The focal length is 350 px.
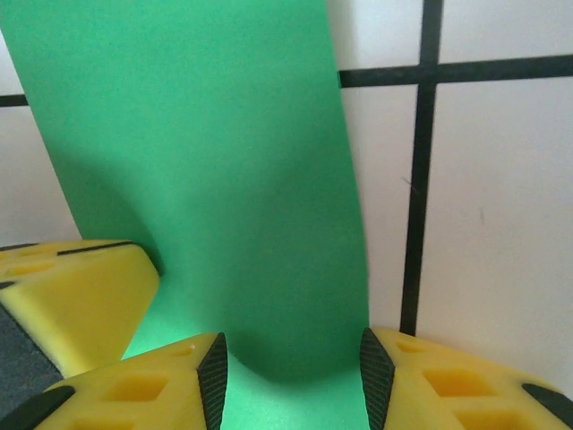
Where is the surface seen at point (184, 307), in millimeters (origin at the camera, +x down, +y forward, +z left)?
(29, 114, 33)

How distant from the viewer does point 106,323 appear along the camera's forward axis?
0.297 feet

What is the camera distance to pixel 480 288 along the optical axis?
0.080 metres

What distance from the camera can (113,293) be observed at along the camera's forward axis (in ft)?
0.312

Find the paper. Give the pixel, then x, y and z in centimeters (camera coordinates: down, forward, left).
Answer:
(206, 180), at (-1.1, 10.1, 2.3)

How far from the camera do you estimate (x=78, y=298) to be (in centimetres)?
8.6

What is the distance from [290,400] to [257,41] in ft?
0.331

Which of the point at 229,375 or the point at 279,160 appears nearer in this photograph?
the point at 279,160

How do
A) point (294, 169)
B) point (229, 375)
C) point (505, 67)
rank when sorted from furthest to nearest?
point (229, 375) > point (294, 169) > point (505, 67)

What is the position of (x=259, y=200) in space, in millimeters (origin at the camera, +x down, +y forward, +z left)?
(-5, 96, 7)

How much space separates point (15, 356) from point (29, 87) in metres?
0.088

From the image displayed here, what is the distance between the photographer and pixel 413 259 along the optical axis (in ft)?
0.277

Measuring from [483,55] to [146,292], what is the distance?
0.344 ft

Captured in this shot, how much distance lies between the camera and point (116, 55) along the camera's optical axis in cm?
10.1

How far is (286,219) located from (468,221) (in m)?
0.043

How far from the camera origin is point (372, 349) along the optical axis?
0.280 ft

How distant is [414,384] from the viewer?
2.51 inches
